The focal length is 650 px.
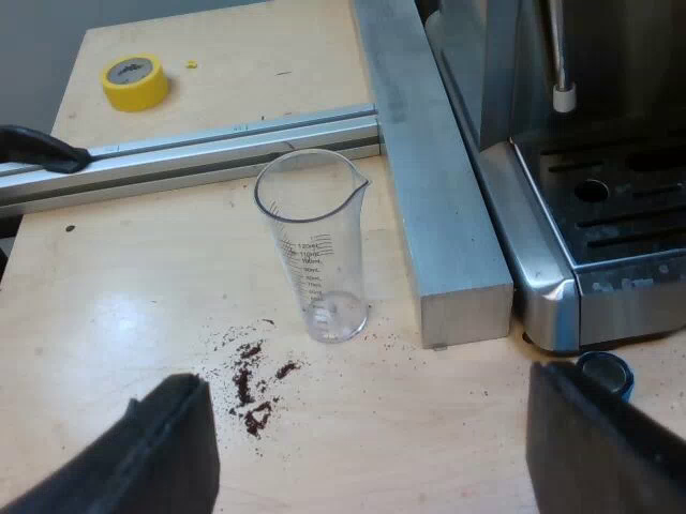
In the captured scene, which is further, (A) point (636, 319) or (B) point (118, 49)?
(B) point (118, 49)

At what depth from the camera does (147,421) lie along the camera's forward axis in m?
0.095

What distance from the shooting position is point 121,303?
0.441 m

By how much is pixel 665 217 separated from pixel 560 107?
9.1 cm

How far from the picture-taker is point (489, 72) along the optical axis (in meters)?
0.385

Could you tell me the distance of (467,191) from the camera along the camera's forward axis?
1.313 ft

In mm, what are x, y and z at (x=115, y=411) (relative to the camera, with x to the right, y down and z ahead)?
(-139, 82, 386)

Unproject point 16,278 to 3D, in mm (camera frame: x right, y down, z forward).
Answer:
(-239, 4, 467)

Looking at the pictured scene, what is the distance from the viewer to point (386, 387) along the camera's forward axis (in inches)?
14.82

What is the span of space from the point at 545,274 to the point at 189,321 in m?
0.224

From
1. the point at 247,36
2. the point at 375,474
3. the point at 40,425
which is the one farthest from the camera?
the point at 247,36

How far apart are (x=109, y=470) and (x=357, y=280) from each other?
290mm

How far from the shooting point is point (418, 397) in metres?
0.369

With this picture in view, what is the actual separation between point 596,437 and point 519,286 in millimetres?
274

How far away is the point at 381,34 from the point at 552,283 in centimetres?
28.5

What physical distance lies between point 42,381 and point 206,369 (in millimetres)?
103

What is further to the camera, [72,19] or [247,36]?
[72,19]

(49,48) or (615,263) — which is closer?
(615,263)

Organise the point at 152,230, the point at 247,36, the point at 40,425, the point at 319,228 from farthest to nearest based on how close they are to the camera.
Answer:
the point at 247,36 > the point at 152,230 > the point at 40,425 > the point at 319,228

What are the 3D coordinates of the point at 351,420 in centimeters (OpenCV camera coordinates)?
(0.0, 8.3, 36.5)

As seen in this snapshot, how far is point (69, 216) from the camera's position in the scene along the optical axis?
505mm

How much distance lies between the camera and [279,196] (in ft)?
1.147

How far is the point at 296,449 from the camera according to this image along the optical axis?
0.357m
